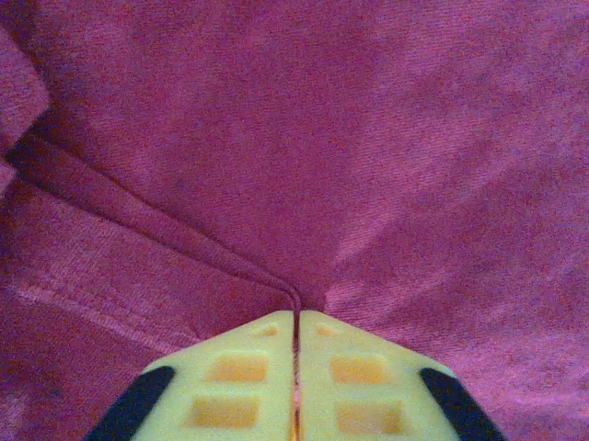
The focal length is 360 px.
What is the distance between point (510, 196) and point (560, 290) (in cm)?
3.1

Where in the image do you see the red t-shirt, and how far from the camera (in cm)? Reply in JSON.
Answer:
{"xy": [368, 138], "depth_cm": 8.9}

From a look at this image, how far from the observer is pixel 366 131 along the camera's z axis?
0.291 feet

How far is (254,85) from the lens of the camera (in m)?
0.085

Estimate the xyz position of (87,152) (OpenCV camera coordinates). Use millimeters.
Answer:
(-48, -15, 84)

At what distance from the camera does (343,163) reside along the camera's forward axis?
0.089 m

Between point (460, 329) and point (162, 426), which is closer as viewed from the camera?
point (162, 426)

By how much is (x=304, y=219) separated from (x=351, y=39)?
0.045m

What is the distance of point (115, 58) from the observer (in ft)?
0.266

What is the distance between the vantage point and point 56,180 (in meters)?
0.083

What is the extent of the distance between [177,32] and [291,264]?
0.061 meters

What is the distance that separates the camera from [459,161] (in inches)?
3.60

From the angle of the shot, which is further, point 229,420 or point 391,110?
point 391,110

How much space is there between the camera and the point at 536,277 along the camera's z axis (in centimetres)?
9.7

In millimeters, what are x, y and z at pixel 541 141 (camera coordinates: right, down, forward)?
(65, -20, 93)

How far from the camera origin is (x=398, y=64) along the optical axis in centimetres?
8.7

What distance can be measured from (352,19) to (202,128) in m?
0.044
